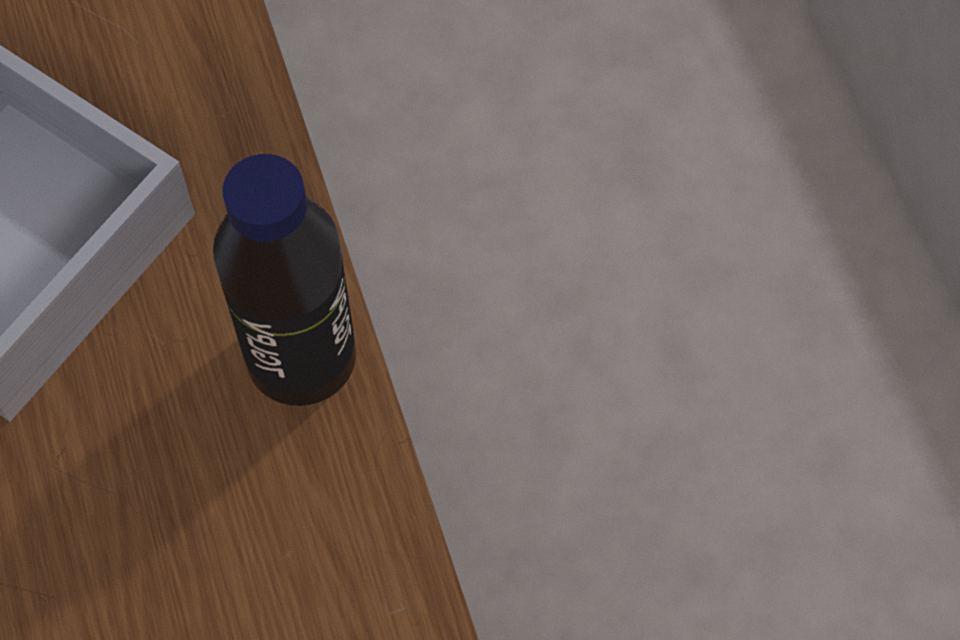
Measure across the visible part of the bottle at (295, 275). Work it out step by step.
Real size ~ 4.8 cm
Endpoints: (225, 296), (342, 262)
Size in pixels = sqrt((342 - 225)**2 + (296 - 262)**2) = 122 px
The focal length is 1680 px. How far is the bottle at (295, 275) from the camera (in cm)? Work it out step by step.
Depth = focal length * real size / size in pixels = 1680 * 4.8 / 122 = 66.1 cm
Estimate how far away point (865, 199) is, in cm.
179.2
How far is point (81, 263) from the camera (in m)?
0.719
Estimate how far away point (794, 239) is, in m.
1.771
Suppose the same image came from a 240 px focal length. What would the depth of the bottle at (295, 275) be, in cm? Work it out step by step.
Depth = focal length * real size / size in pixels = 240 * 4.8 / 122 = 9.4 cm
